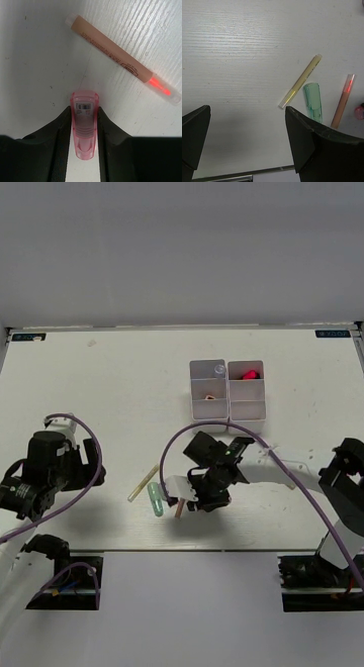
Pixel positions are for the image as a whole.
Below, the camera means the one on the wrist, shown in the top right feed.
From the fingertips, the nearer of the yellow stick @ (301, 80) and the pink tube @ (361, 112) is the yellow stick.
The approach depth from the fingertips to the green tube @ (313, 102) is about 7.8 cm.
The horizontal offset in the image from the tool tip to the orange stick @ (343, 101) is 18.5 cm right.
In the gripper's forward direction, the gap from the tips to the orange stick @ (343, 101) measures 9.1 cm.
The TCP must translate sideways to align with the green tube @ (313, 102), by 11.7 cm right.
